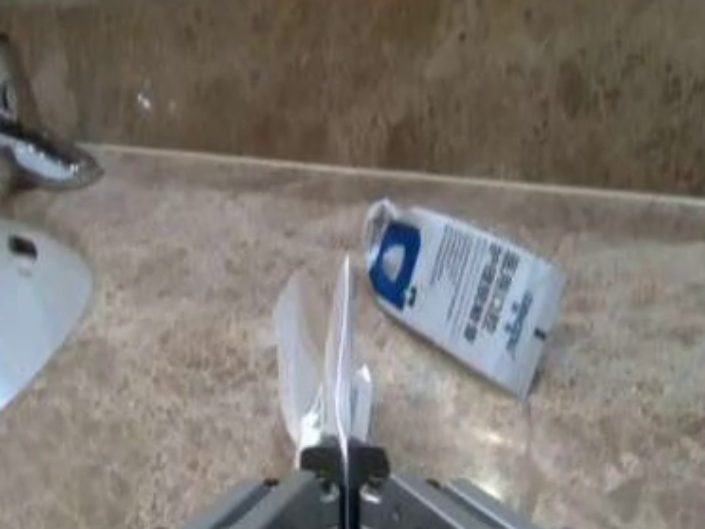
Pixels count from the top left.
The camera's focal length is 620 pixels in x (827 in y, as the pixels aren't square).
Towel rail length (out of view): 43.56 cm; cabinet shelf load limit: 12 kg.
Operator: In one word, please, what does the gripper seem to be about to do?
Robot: Grasping
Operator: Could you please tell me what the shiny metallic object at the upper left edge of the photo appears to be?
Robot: It appears to be a chrome faucet.
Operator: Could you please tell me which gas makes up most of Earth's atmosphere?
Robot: Nitrogen makes up most of Earth's atmosphere.
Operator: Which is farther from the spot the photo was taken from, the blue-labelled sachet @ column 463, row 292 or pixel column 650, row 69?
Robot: pixel column 650, row 69
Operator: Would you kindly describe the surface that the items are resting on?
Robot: They are resting on a mottled beige-brown countertop that looks like stone.
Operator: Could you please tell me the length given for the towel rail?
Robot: The towel rail's length is given as 43.56 cm.
